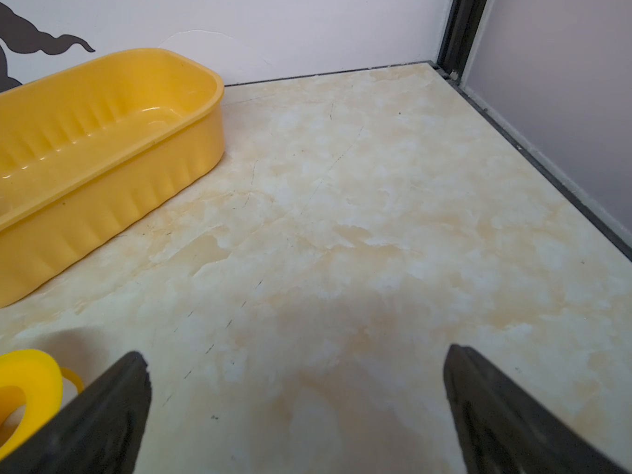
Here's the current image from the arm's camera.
Operator: What lateral offset separates the yellow spool from the gripper's fingertips?
Robot: 13.9 cm left to line up with the yellow spool.
Operator: How much reach is still needed along the approach axis to get level with the yellow spool?
Robot: About 3.6 cm along the axis.
Operator: Determine whether the smooth orange storage box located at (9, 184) is within 60 cm of the end-effector fingertips.
Robot: Yes.
